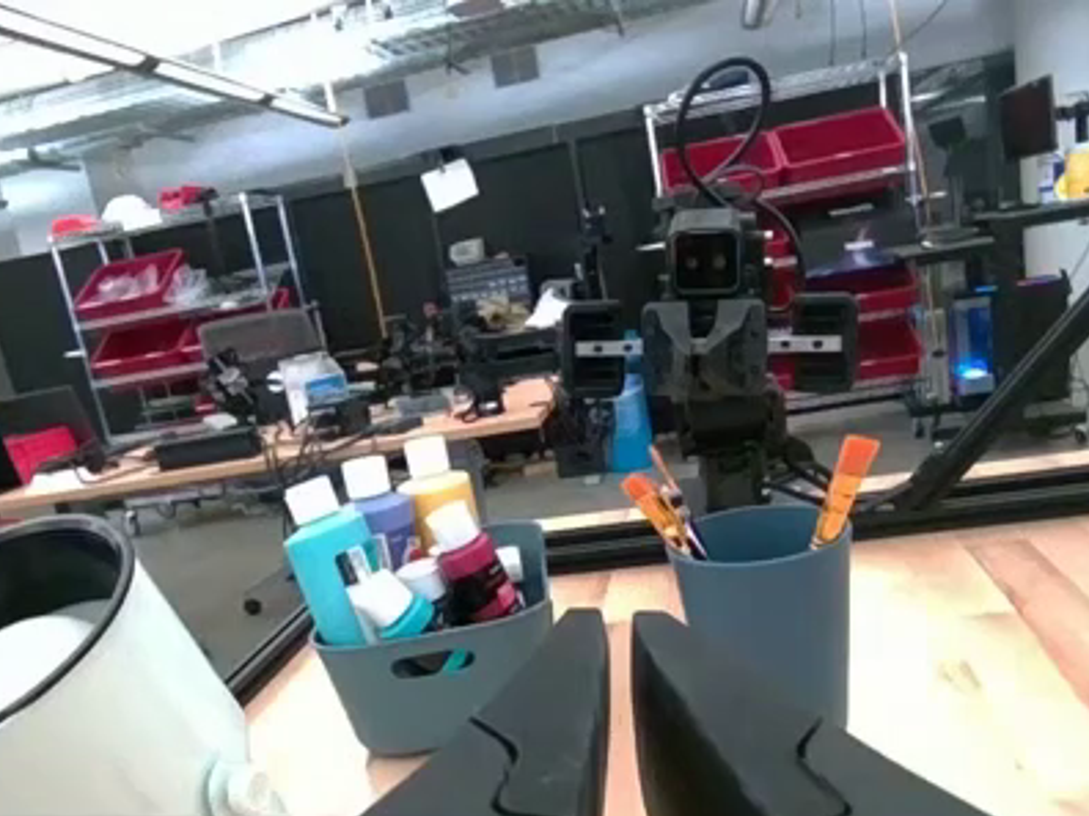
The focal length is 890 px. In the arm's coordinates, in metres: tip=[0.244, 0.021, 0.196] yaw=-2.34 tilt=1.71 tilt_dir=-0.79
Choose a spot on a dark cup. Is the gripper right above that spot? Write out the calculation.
Dark cup: pixel (765, 592)
Spot straight below the gripper: below the image
Offset right in the image ~ 0.076 m
Offset up in the image ~ 0.269 m
Image right, in the arm's axes = (cos(yaw), sin(yaw)) = (cos(-2.34), sin(-2.34)) = (-0.696, -0.718)
Image up, in the arm's axes = (-sin(yaw), cos(yaw)) = (0.718, -0.696)
Move = offset right * image right + offset up * image up = 0.076 * (-0.696, -0.718) + 0.269 * (0.718, -0.696) = (0.140, -0.242) m
Goal = tip + move = (0.244, 0.021) + (0.140, -0.242) = (0.384, -0.221) m
Distance to move = sqrt(0.140**2 + (-0.242)**2) = 0.280 m
Lined up (within 0.02 m)? 0.280 >= 0.02, so no
